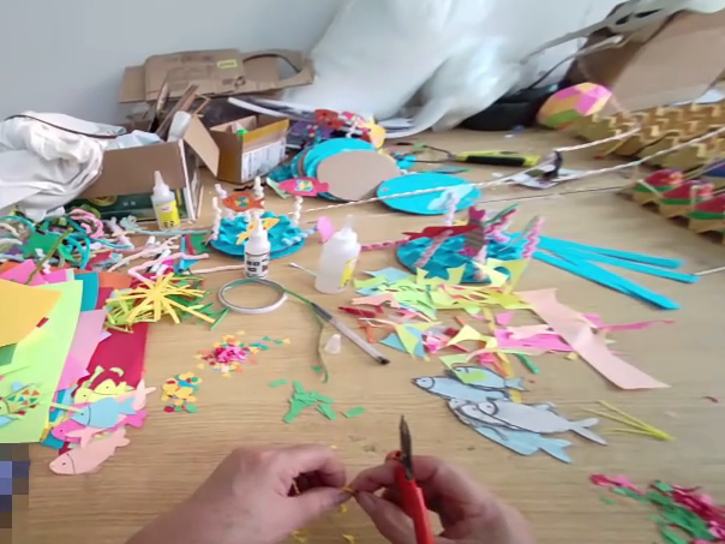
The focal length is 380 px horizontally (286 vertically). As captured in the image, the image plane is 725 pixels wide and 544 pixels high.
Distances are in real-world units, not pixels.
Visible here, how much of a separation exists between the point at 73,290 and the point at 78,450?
0.295 meters

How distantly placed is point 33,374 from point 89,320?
0.120 metres

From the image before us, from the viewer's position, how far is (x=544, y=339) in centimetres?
50.6

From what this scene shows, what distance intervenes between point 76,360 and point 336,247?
35.4cm

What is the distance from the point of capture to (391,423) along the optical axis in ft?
1.221

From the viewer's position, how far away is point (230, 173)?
826 mm

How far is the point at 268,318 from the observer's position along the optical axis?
46.6 centimetres

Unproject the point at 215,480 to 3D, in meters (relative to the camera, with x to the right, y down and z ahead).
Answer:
(-0.074, 0.165, 0.197)

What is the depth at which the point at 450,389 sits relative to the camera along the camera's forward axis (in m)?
0.421

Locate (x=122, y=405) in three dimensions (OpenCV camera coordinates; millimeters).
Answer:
(-218, 174, 309)

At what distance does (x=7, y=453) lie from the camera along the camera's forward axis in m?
0.223

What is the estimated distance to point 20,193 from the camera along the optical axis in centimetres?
47.7

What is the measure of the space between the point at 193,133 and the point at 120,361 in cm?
55.0

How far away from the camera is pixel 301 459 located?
220mm

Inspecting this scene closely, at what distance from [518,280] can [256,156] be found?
559 millimetres

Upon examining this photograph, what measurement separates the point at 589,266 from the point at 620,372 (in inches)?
8.05

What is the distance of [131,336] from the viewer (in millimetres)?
393

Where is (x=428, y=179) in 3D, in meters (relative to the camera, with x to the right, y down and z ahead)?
(0.092, -0.206, 0.828)
